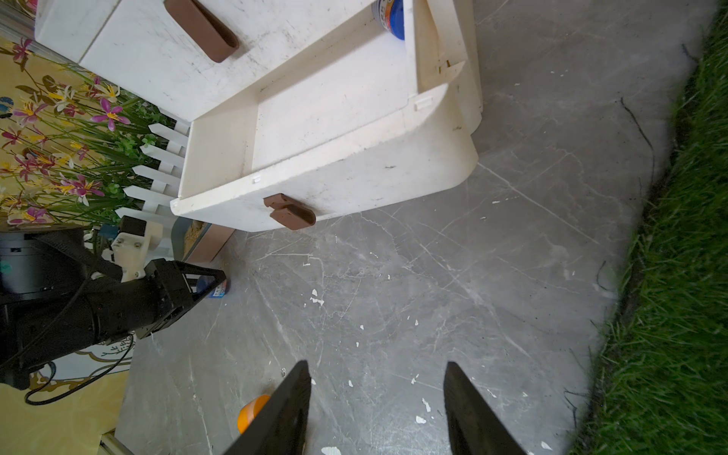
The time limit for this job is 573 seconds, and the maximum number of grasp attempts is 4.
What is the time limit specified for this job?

573 seconds

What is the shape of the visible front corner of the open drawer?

The front corner of the drawer is rounded.

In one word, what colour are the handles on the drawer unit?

Brown

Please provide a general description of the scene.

An open drawer extends over a marbled surface, with a strip of grass along one side. A black robotic arm is visible on the opposite side, near a small picket fence and a display of flowers. Two dark gripper fingers appear at the lower edge of the view.

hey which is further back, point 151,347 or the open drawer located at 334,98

Point 151,347.

